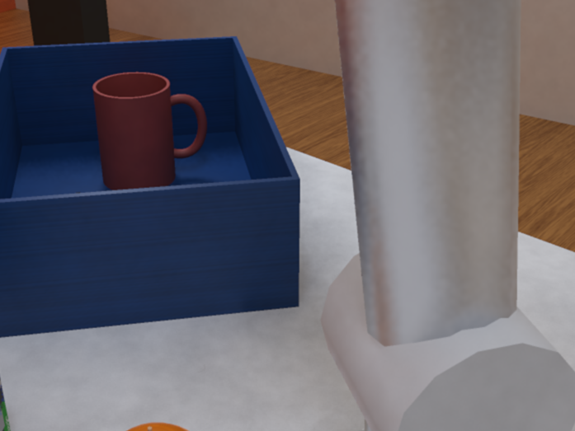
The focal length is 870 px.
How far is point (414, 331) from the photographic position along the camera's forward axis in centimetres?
40.5

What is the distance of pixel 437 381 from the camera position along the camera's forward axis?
38.9 cm

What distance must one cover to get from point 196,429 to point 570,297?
0.348 meters

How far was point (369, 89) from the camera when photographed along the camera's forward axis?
35.2 centimetres

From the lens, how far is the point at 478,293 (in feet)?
1.290

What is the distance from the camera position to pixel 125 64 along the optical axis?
988mm

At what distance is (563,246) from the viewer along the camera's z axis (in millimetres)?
2406

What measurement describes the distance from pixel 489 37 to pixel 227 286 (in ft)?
1.359

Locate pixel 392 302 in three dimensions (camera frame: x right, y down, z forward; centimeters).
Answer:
(4.9, 4.0, 40.5)

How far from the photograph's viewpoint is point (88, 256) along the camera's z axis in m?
0.672

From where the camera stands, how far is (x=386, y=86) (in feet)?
1.136

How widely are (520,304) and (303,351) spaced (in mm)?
197

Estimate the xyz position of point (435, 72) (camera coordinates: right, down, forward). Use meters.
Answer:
(0.058, -0.055, 0.336)

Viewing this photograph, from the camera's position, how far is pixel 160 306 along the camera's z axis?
0.705m

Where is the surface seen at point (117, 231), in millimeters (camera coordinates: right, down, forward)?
(-130, 13, 666)

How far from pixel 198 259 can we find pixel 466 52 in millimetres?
396

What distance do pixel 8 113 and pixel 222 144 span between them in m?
0.240
